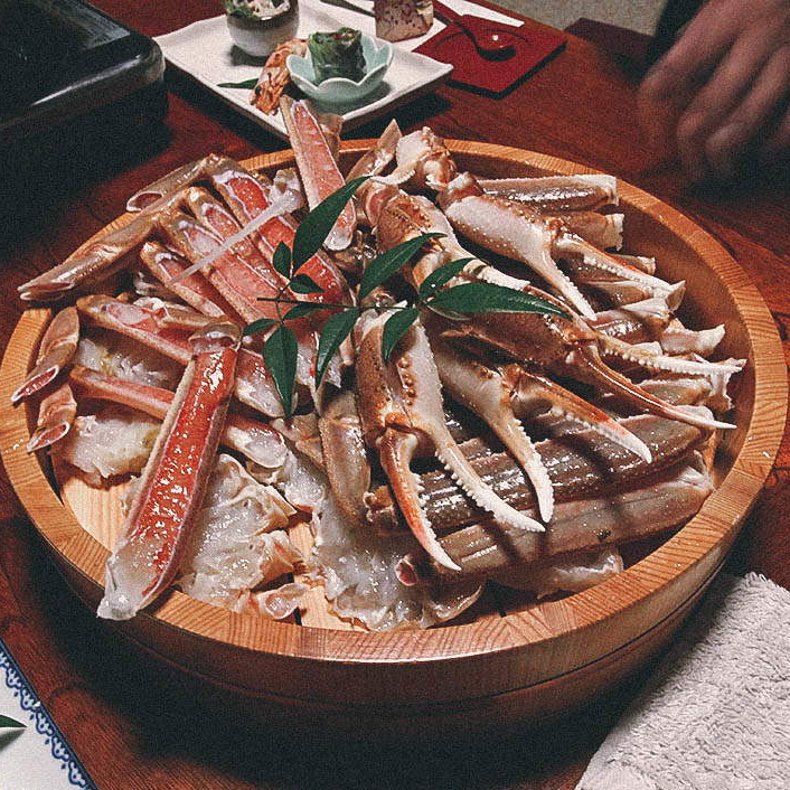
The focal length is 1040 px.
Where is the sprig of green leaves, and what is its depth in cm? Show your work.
Pixel: (366, 284)
Endpoints: (243, 330), (563, 311)
Size in pixels = sqrt((563 - 243)^2 + (330 - 311)^2) = 321 px
Physical size ≈ 12.3 cm
Depth = focal length * physical size / size in pixels = 1040 * 12.3 / 321 = 39.9 cm
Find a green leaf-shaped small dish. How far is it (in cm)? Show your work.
Pixel: (344, 85)
Endpoints: (298, 86), (389, 63)
Size in pixels = sqrt((389 - 298)^2 + (86 - 63)^2) = 94 px
Physical size ≈ 6.5 cm
Depth = focal length * physical size / size in pixels = 1040 * 6.5 / 94 = 71.9 cm
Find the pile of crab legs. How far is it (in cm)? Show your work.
Pixel: (395, 394)
Endpoints: (24, 297), (727, 404)
Size in pixels = sqrt((727 - 24)^2 + (404 - 297)^2) = 711 px
Physical size ≈ 28.8 cm
Depth = focal length * physical size / size in pixels = 1040 * 28.8 / 711 = 42.1 cm
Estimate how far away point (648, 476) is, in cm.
39.3
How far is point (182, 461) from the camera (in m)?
0.41
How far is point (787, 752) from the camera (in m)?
0.38
